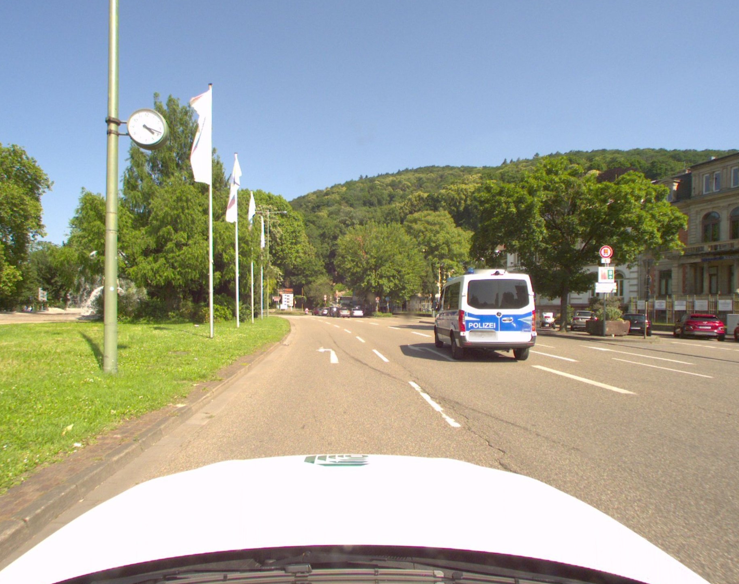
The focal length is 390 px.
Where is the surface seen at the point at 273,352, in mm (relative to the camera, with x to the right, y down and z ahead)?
(-3366, 2056, 13207)

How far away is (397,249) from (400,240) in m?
3.04

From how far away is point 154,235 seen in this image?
77.8ft

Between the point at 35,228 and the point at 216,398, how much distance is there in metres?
44.9

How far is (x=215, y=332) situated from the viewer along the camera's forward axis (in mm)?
17919

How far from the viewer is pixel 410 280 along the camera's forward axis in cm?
5974

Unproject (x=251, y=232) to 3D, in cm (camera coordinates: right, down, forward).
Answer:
(-818, -399, 2627)

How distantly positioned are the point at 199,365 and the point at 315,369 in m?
2.67

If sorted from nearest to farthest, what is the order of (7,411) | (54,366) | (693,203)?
1. (7,411)
2. (54,366)
3. (693,203)

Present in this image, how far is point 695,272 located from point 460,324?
35644 mm

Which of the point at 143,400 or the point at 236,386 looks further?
the point at 236,386

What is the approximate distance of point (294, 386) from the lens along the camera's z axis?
746cm

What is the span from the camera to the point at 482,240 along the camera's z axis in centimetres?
2779

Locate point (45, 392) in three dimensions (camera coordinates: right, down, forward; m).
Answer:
(-4.71, 1.44, 5.21)

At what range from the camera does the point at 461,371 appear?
9113 mm

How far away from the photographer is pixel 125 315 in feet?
86.7

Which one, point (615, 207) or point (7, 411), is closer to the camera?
point (7, 411)

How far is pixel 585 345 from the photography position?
16.4m

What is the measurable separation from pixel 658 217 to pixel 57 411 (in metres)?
25.8

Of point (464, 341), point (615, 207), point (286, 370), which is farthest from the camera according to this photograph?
point (615, 207)

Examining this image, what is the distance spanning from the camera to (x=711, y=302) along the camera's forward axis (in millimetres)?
33144

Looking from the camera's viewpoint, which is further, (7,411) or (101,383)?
(101,383)

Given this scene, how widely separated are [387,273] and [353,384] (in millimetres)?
51406
